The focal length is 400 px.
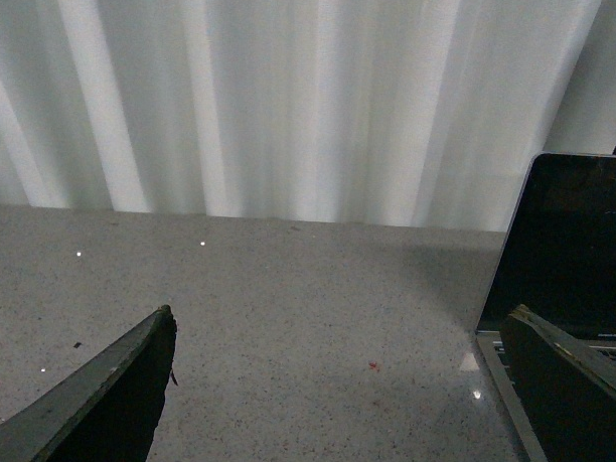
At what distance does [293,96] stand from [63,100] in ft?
1.153

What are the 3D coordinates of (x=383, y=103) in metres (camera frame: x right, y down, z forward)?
(0.107, -0.180, 0.570)

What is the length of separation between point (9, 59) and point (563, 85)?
0.758 m

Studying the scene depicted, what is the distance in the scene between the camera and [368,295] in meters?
0.500

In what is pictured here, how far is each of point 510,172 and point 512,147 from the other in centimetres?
3.9

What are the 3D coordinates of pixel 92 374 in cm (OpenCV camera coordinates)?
(-3.9, 2.6, 7.1)

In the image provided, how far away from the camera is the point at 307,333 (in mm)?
437

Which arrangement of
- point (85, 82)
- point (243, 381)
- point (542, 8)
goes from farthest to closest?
point (85, 82), point (542, 8), point (243, 381)

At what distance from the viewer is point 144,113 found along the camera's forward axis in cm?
59.4

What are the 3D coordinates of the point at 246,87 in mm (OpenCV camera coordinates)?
(-88, -204, 569)

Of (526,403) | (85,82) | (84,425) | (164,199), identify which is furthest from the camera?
(164,199)

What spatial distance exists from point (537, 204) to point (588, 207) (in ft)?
0.148

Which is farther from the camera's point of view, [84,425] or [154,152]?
[154,152]

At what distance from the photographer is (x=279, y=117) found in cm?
58.9

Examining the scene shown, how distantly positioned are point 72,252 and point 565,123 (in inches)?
28.69

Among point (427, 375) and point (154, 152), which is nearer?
point (427, 375)

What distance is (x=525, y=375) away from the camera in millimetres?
91

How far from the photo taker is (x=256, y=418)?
0.345 m

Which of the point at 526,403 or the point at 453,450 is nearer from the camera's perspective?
the point at 526,403

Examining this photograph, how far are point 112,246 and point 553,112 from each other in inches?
25.50

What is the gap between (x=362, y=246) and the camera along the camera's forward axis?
602 millimetres

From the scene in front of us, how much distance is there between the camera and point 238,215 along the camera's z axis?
67.1cm

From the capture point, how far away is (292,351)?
41.3cm
